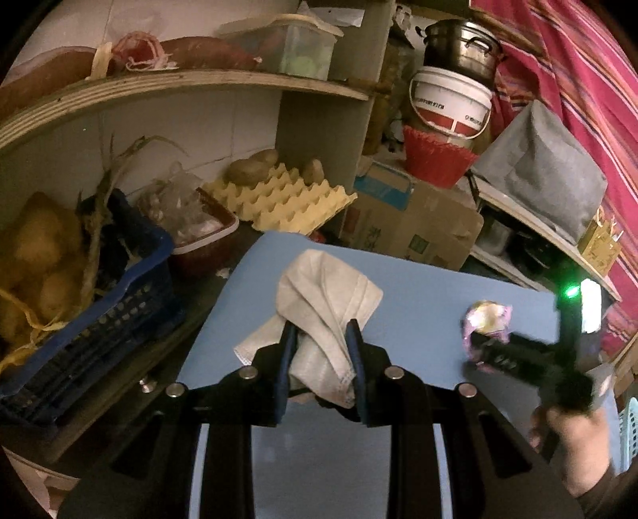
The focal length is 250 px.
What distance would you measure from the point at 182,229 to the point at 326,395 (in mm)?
298

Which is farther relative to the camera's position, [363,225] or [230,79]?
[363,225]

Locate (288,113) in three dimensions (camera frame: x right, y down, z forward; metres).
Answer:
(-0.089, -0.424, 0.602)

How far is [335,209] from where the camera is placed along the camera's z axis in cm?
55.0

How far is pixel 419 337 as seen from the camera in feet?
0.791

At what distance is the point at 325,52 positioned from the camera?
345 mm

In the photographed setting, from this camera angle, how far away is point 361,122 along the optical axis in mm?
523

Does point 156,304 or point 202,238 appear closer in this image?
point 156,304

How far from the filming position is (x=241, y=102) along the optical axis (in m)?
0.481

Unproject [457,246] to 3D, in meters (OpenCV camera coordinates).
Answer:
(0.354, -0.041, 0.559)

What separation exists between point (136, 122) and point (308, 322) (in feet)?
1.483

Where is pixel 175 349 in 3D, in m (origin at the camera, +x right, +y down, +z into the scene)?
(-0.194, 0.117, 0.276)

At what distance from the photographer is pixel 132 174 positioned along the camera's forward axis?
33.1cm

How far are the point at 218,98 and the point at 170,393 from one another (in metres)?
0.565

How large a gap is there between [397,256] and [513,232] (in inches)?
18.06

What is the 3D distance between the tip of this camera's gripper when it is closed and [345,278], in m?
0.032

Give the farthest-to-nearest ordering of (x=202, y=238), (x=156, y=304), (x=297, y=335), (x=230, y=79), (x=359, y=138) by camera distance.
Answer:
1. (x=359, y=138)
2. (x=202, y=238)
3. (x=156, y=304)
4. (x=230, y=79)
5. (x=297, y=335)

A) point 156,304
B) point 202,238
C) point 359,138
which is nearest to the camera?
point 156,304

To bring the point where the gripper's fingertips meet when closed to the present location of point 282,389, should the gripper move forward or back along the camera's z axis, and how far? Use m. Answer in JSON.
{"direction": "back", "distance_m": 0.058}

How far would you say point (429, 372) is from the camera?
209mm

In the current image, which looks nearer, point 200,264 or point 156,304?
point 156,304

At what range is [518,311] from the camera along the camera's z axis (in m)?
0.291

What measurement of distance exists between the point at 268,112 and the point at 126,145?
40.3cm

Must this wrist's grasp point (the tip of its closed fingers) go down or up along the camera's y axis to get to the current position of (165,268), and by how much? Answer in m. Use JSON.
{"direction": "up", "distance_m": 0.028}

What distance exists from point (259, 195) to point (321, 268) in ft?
1.419

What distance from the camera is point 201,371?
0.183 m

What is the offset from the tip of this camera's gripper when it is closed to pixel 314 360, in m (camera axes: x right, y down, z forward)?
(-0.002, 0.005, -0.035)
